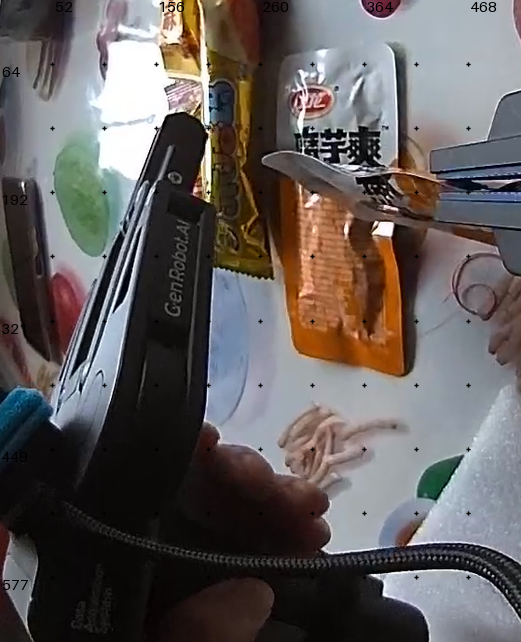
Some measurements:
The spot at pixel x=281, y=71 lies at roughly 0.208 metres from the camera.
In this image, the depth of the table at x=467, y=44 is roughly 0.153 metres.
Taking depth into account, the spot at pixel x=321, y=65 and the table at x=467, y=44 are 0.060 metres apart.
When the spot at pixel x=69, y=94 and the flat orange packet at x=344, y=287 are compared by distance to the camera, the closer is the flat orange packet at x=344, y=287.
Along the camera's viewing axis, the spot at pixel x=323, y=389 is 0.248 metres out.
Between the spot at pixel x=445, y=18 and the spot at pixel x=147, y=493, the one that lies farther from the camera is the spot at pixel x=445, y=18.
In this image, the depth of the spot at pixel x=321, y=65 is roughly 0.194 metres.
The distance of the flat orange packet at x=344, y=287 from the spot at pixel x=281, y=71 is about 0.088 metres.
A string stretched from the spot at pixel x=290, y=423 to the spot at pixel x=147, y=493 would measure 0.164 metres.
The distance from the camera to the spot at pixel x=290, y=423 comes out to 0.272 metres.
